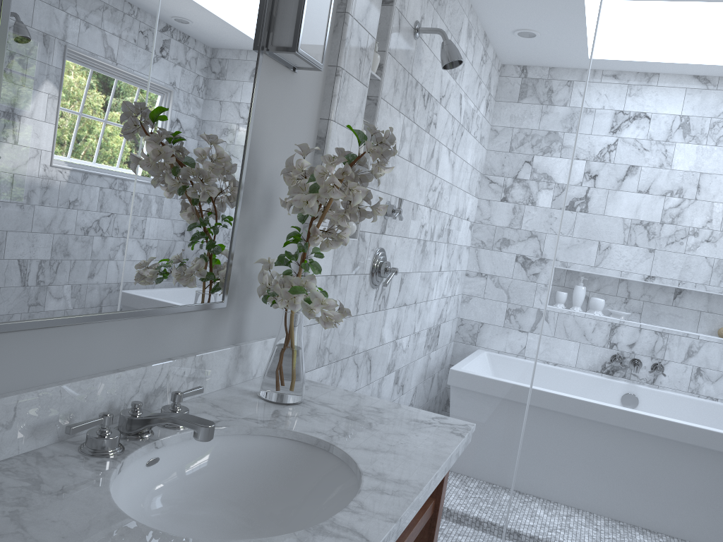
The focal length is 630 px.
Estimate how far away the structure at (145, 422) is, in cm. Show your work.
Opposite edges: (79, 450), (213, 421)
Actual size ≈ 27.0 cm
Size in pixels = √((213 - 79)² + (450 - 421)²) = 137 px
Distance from the camera = focal length · actual size / size in pixels = 630 · 27.0 / 137 = 124.2 cm
